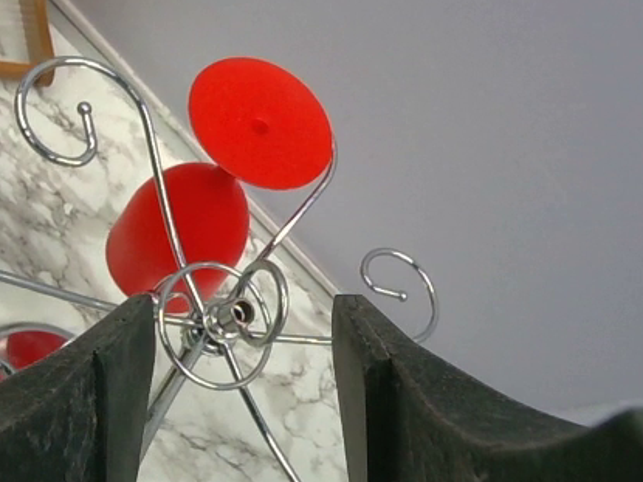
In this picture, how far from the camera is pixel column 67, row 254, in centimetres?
55.4 cm.
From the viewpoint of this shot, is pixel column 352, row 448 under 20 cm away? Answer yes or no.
yes
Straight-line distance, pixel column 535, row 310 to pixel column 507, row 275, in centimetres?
roughly 5.3 cm
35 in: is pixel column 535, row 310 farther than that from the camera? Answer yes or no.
no
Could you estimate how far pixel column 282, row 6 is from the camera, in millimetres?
Roughly 556 mm.
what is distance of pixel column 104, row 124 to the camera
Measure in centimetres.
Maybe 62.8 cm.
